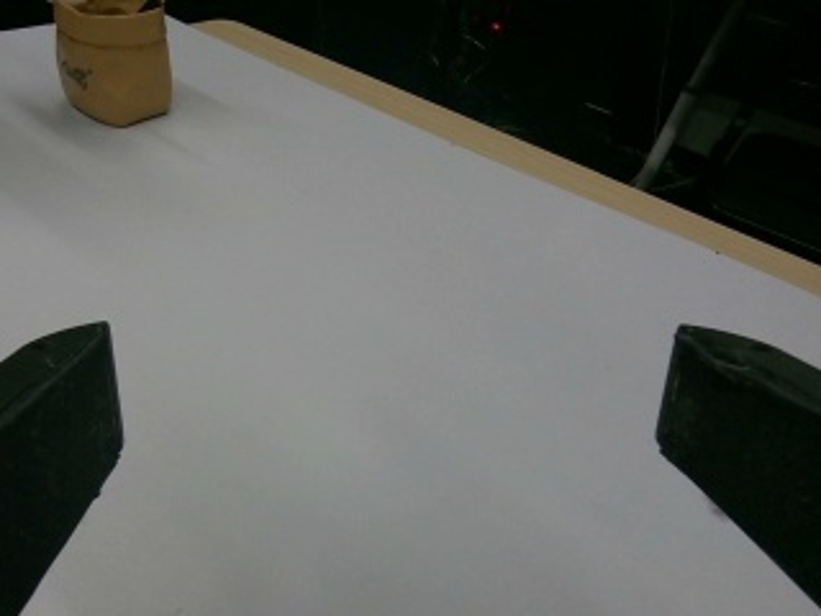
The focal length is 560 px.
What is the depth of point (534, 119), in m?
1.891
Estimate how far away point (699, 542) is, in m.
0.209
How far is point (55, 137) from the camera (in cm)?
38.7
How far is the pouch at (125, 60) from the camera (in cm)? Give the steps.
Real size: about 7.8 cm
Opposite edges: (57, 66), (167, 57)
Size in the image = sqrt((167 - 57)^2 + (66 - 57)^2) = 110 px
Depth = focal length * real size / size in the image = 560 * 7.8 / 110 = 39.7 cm
